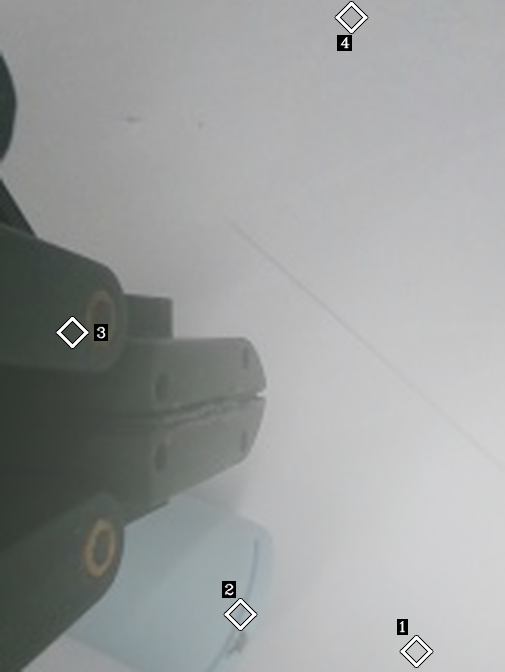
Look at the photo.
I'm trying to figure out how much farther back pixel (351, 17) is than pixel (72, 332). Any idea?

7.2 cm

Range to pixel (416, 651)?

13.5 cm

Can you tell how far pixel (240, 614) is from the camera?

10.4 cm

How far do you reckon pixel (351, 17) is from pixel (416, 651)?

13.0 cm

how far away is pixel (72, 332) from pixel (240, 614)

5.9 cm

